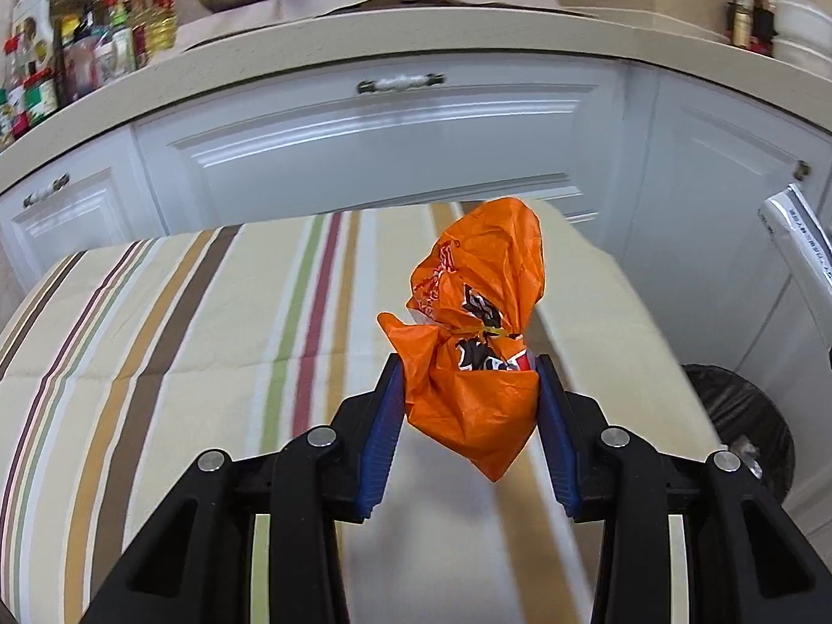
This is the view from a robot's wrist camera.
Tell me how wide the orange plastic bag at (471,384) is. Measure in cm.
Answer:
4.6 centimetres.
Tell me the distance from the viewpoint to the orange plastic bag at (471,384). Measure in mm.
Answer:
109 millimetres.
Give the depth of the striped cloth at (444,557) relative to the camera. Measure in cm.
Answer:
14.0 centimetres.
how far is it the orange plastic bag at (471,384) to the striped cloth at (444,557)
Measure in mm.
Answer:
105 millimetres.
